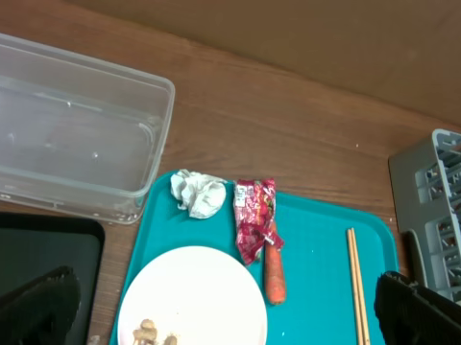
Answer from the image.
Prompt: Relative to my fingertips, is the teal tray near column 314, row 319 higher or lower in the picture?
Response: lower

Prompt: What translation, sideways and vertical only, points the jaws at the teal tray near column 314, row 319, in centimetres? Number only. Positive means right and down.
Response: [12, 31]

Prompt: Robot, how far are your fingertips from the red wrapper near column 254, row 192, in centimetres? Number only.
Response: 38

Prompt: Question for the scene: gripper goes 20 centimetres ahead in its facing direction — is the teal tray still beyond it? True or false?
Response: true

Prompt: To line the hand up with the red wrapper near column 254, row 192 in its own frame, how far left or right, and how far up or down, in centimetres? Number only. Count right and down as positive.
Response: [4, 16]

